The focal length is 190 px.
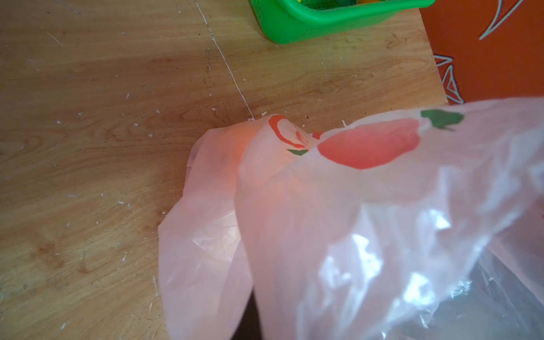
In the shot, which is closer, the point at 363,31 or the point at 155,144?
the point at 155,144

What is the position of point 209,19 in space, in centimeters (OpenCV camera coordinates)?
(-9.1, -19.0, 26.5)

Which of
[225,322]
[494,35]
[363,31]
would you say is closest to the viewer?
[225,322]

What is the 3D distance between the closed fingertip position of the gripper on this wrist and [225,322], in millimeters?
85

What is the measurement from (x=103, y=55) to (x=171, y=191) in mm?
159

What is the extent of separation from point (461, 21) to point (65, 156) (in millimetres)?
840

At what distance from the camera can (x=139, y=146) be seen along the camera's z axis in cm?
21.5

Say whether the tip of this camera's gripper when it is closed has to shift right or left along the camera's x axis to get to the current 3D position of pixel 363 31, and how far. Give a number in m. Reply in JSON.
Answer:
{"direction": "right", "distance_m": 0.187}

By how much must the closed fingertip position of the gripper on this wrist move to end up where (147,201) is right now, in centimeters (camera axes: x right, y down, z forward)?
(-14.2, -1.2, 11.7)

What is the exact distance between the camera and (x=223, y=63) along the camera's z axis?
266 mm

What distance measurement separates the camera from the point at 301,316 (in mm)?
63

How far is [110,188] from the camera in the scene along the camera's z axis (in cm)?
20.1

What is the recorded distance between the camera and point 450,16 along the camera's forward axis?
0.510m

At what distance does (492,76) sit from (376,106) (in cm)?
38.3

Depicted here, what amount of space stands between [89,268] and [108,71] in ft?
0.637

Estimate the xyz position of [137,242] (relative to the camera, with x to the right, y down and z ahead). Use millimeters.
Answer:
(-147, 78, 205)

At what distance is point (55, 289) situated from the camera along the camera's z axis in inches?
6.95

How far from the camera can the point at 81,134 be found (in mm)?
196

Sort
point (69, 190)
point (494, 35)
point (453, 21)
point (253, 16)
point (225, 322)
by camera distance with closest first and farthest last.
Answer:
point (225, 322), point (69, 190), point (253, 16), point (494, 35), point (453, 21)

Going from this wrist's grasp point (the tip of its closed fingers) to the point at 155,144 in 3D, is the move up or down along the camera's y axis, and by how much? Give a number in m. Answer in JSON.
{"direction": "up", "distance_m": 0.074}

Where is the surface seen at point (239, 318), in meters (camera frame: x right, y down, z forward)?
(-0.012, 0.049, 0.065)

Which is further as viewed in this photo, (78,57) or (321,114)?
(321,114)

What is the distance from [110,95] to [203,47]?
124 mm

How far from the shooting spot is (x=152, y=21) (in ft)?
0.771

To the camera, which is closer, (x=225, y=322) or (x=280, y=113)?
(x=225, y=322)

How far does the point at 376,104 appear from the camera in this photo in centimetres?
38.9

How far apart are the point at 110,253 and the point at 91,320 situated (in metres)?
0.058
